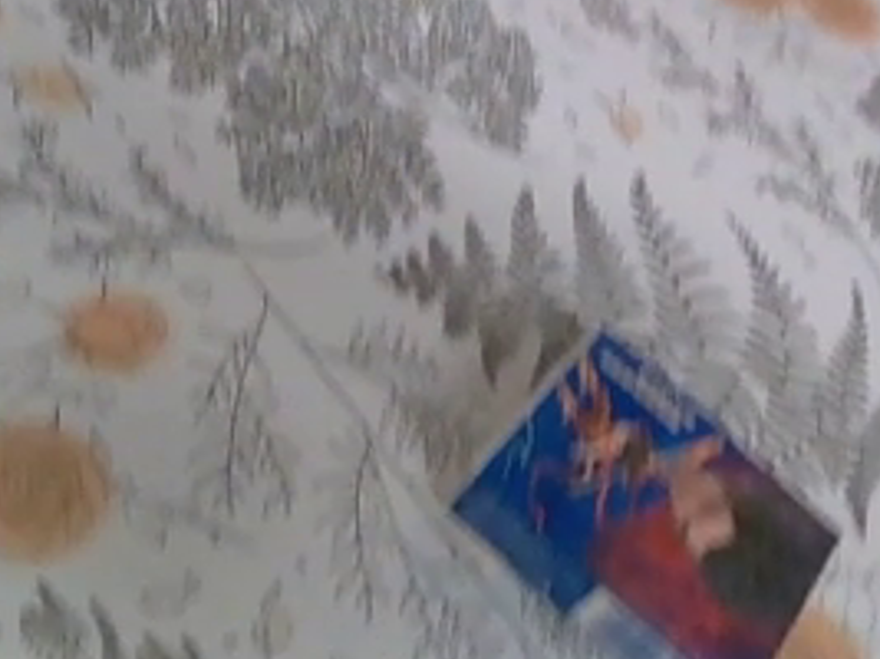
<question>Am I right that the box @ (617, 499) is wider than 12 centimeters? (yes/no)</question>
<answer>no</answer>
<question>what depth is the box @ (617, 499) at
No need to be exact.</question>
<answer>0.27 meters</answer>
